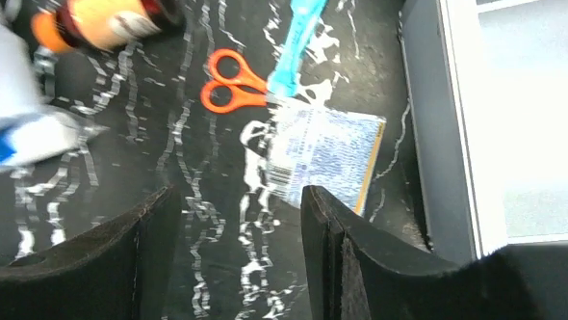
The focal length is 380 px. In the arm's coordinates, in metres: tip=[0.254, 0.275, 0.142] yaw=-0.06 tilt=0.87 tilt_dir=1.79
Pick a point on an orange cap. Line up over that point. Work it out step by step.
Orange cap: pixel (44, 29)
Going straight down, the gripper lands at: (294, 165)
Offset right in the picture: about -0.173 m
Offset up in the picture: about 0.094 m
Picture right, in the arm's axes = (cos(yaw), sin(yaw)) = (cos(-0.06), sin(-0.06)) = (0.998, -0.060)
Picture up, in the arm's axes = (-sin(yaw), cos(yaw)) = (0.060, 0.998)
Move = offset right * picture right + offset up * picture up = -0.173 * (0.998, -0.060) + 0.094 * (0.060, 0.998) = (-0.167, 0.104) m
Goal = tip + move = (0.254, 0.275) + (-0.167, 0.104) = (0.087, 0.379) m
Length of the move = sqrt((-0.167)^2 + 0.104^2) = 0.197 m
Lined up before moving (within 0.02 m)? 0.197 >= 0.02, so no
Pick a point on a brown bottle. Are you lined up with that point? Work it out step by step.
Brown bottle: pixel (117, 8)
Going straight down, the gripper lands at: (294, 165)
Offset right in the picture: about -0.108 m
Offset up in the picture: about 0.103 m
Picture right, in the arm's axes = (cos(yaw), sin(yaw)) = (cos(-0.06), sin(-0.06)) = (0.998, -0.060)
Picture up, in the arm's axes = (-sin(yaw), cos(yaw)) = (0.060, 0.998)
Move = offset right * picture right + offset up * picture up = -0.108 * (0.998, -0.060) + 0.103 * (0.060, 0.998) = (-0.102, 0.109) m
Goal = tip + move = (0.254, 0.275) + (-0.102, 0.109) = (0.152, 0.384) m
Length of the move = sqrt((-0.102)^2 + 0.109^2) = 0.149 m
Lined up (within 0.02 m)? 0.149 >= 0.02, so no
